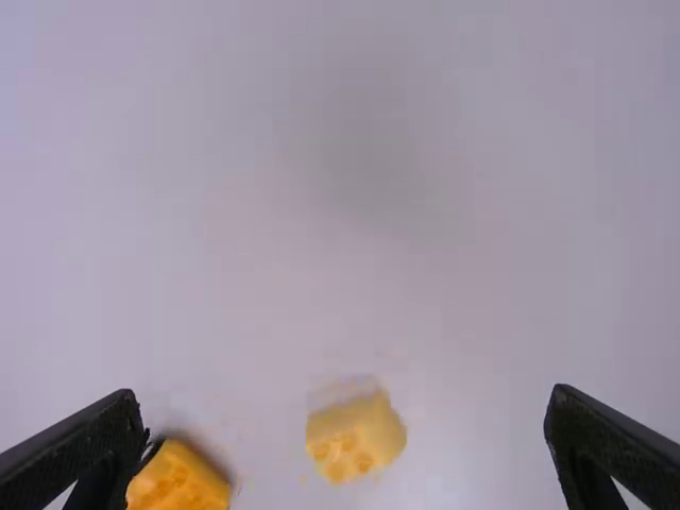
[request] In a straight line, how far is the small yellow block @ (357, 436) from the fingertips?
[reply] roughly 12.8 cm
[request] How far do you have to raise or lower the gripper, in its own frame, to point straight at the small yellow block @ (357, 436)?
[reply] down by 10.0 cm
